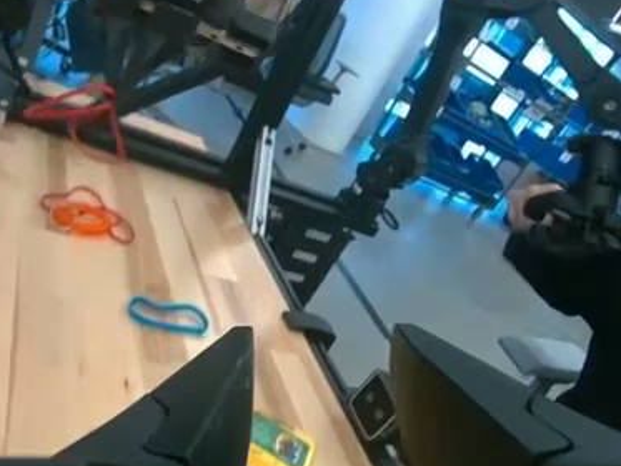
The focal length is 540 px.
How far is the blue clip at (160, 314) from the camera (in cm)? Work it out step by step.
Physical size: about 7.2 cm
Opposite edges: (129, 310), (208, 322)
Size in pixels = sqrt((208 - 129)^2 + (322 - 310)^2) = 80 px
Distance = focal length * physical size / size in pixels = 540 * 7.2 / 80 = 48.6 cm
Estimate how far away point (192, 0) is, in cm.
37.7
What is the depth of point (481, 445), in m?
0.070
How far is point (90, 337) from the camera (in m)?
0.402
